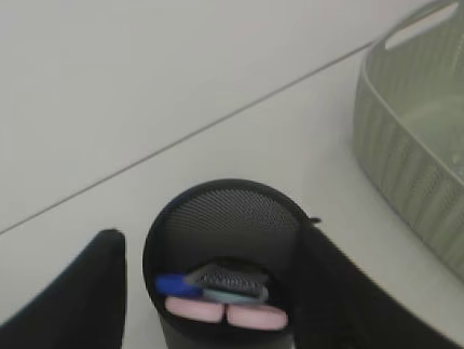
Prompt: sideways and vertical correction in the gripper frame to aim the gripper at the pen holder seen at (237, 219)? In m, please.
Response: 0.017 m right / 0.069 m down

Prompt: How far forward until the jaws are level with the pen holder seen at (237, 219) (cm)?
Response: 13.5 cm

